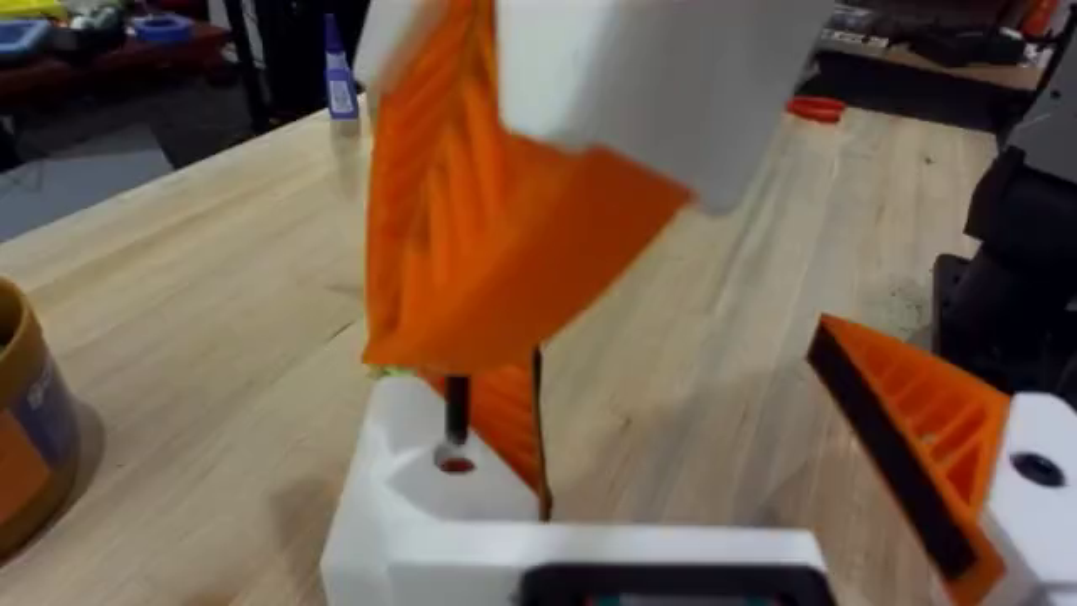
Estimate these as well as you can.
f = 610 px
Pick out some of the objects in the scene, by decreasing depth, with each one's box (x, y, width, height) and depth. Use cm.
- blue tape roll: [131, 13, 63, 31]; 135.2 cm
- red scissors: [786, 96, 60, 29]; 83.9 cm
- blue glue bottle: [325, 13, 35, 123]; 73.4 cm

